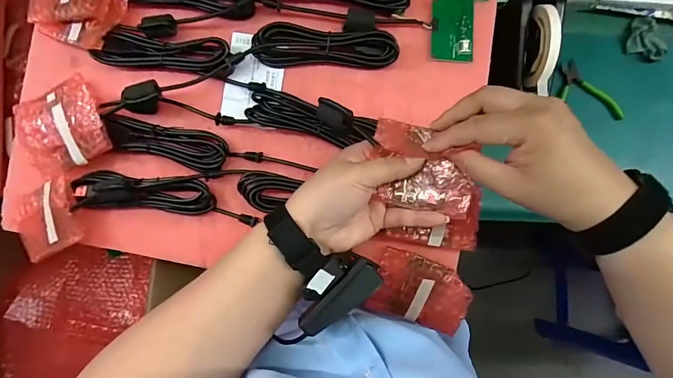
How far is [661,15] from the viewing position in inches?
22.85

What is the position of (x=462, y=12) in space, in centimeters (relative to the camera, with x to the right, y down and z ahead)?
(13.2, -18.6, 39.3)

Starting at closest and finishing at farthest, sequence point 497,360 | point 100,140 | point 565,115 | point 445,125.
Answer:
point 565,115, point 445,125, point 100,140, point 497,360

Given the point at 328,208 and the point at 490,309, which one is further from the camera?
the point at 490,309

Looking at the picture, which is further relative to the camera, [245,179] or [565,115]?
[245,179]

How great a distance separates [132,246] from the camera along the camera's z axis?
1.285 feet

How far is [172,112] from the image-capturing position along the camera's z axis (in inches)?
15.84

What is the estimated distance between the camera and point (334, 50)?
384mm

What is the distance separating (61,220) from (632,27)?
0.822 metres

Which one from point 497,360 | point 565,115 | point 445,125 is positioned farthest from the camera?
point 497,360

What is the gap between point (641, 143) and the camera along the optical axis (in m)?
0.577

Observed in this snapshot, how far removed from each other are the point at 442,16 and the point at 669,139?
45.6 cm

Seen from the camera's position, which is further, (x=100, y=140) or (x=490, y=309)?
(x=490, y=309)

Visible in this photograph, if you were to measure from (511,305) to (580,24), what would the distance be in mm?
1053

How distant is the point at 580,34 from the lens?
592 millimetres

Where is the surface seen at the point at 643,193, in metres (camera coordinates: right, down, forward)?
(0.208, 0.003, 0.253)

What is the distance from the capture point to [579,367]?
47.30 inches

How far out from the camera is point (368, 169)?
296mm

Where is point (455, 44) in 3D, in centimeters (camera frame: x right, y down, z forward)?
(12.5, -15.1, 39.1)

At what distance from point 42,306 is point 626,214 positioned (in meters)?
0.873

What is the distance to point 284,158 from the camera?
39.2 cm

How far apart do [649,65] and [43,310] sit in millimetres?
1115

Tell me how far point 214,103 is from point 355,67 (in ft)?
0.502
